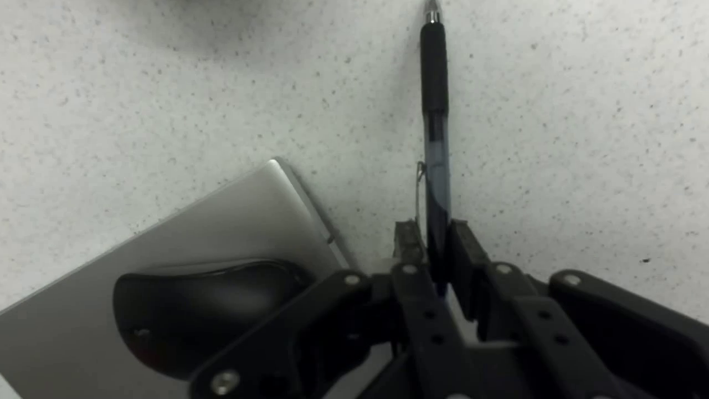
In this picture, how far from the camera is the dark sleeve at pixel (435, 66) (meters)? That's 0.176 meters.
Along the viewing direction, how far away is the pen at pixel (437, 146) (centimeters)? It's roughly 17.3 centimeters from the lens.
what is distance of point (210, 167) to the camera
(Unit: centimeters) Roughly 22.3 centimeters.
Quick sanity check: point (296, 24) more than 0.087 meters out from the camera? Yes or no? Yes.
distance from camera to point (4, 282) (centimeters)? Roughly 25.8 centimeters.
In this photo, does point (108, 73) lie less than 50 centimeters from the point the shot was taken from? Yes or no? Yes.
